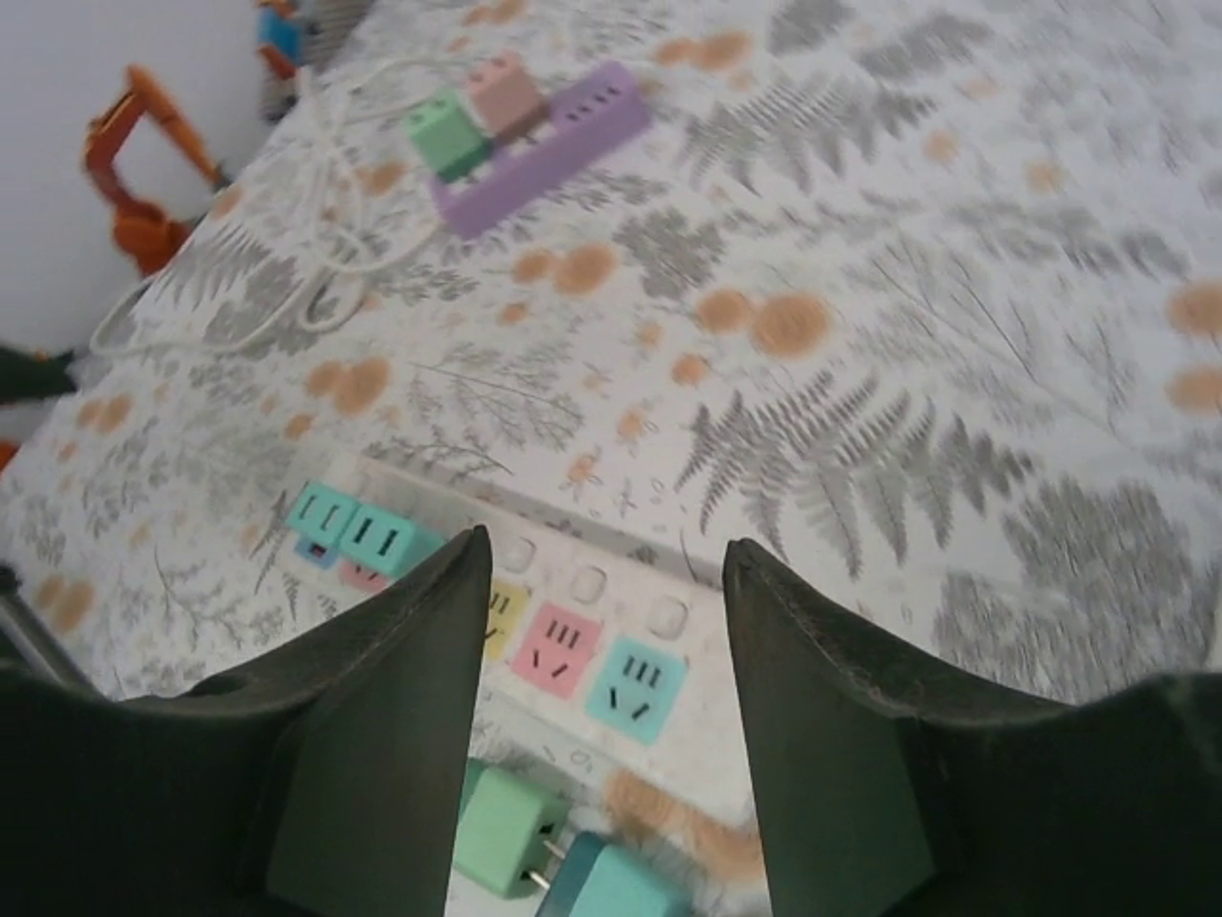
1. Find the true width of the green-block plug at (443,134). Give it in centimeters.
4.2 cm
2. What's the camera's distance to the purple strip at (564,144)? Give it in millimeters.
506 mm
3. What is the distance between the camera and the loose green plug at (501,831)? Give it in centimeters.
30.0 cm
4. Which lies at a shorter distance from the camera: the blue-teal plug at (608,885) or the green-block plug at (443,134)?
the blue-teal plug
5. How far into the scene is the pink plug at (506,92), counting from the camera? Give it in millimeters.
490 mm
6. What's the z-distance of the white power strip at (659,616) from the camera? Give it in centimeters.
31.0 cm
